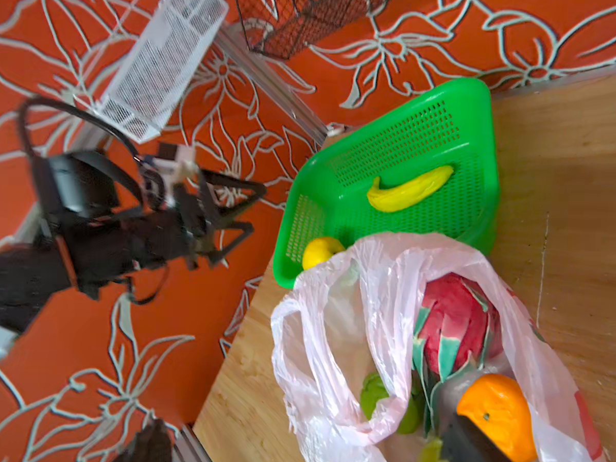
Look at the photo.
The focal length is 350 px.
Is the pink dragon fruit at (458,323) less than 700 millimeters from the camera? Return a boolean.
true
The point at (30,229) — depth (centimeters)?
It's roughly 57.1 centimeters from the lens.
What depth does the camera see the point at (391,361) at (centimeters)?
Depth: 23.0 centimeters.
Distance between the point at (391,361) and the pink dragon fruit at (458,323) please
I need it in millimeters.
About 161 millimeters apart.
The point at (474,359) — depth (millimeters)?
It's roughly 364 millimeters from the lens.
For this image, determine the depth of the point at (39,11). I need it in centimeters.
It's about 57.2 centimeters away.
